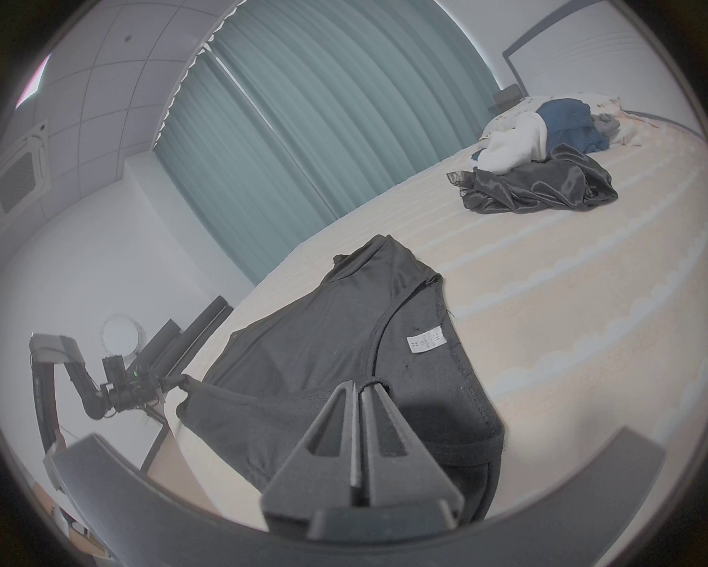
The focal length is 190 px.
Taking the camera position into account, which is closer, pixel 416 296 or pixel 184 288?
pixel 416 296

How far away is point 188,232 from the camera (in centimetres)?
193.4

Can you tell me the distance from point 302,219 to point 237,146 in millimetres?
1011

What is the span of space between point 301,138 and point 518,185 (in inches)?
67.85

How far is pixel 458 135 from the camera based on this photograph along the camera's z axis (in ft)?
3.613

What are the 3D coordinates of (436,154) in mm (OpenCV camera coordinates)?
(629, -982, 1214)

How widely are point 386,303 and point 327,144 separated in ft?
5.366

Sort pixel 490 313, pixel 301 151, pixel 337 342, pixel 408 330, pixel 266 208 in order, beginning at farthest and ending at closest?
pixel 266 208, pixel 301 151, pixel 337 342, pixel 408 330, pixel 490 313

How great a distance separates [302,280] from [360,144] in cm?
131.1

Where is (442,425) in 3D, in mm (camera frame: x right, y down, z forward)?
(57, 90, 98)

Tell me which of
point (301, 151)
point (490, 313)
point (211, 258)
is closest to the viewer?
point (490, 313)

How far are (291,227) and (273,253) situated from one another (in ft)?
1.452

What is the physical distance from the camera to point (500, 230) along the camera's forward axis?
208 mm

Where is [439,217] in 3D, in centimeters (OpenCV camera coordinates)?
(17.1, -13.1, 35.1)

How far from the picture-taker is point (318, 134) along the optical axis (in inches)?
51.58

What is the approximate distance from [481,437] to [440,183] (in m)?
0.698

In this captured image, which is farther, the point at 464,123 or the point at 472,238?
the point at 464,123

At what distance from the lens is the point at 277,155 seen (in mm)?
1467

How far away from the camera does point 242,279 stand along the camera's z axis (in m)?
2.396

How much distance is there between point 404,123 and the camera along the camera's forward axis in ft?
3.755

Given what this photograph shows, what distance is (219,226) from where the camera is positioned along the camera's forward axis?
204.4cm

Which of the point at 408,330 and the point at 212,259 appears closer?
the point at 408,330

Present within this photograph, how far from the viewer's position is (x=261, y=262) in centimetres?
227.7
